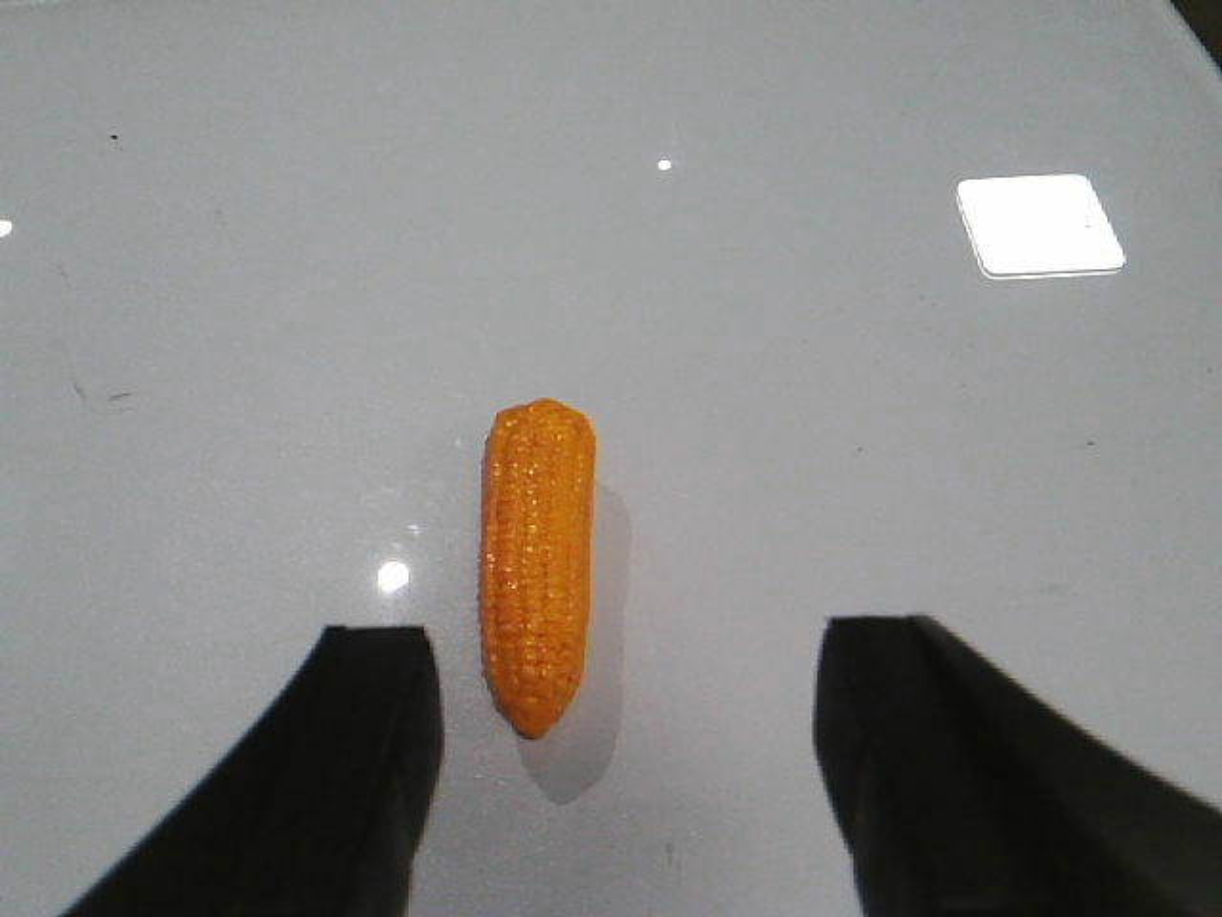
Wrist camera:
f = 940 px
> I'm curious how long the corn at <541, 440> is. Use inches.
5.3 inches
